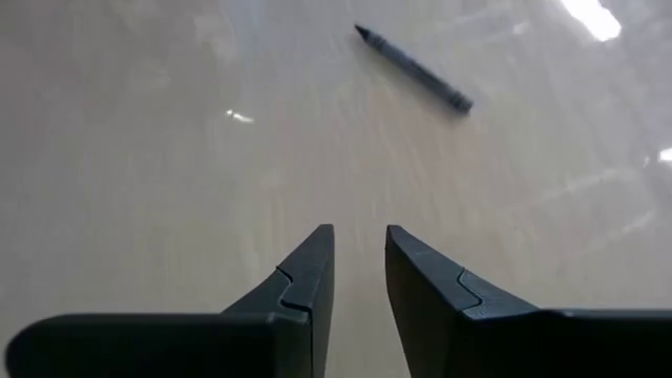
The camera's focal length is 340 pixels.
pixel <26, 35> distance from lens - 23 cm
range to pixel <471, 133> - 19 cm
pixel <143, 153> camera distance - 20 cm
